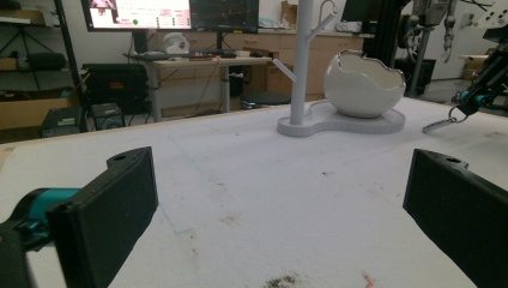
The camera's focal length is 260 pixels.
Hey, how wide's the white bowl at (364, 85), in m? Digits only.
0.126
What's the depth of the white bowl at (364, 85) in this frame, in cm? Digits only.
40.2
